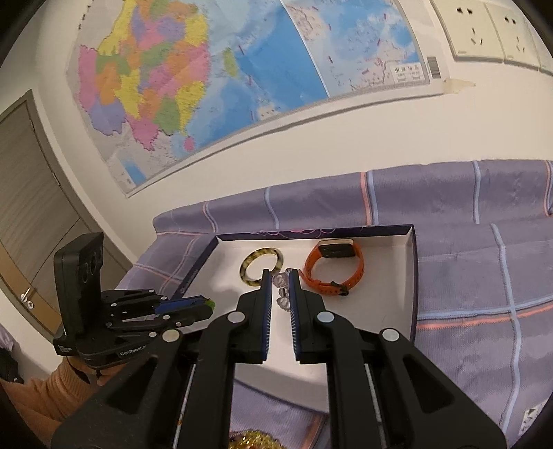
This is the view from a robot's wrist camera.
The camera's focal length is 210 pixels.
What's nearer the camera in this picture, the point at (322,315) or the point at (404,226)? the point at (322,315)
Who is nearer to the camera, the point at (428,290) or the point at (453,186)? the point at (428,290)
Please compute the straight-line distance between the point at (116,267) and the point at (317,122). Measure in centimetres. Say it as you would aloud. one hundred fifty-nine centimetres
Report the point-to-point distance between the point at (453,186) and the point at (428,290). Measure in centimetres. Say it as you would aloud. fifteen centimetres
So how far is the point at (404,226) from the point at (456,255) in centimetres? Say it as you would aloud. seven centimetres
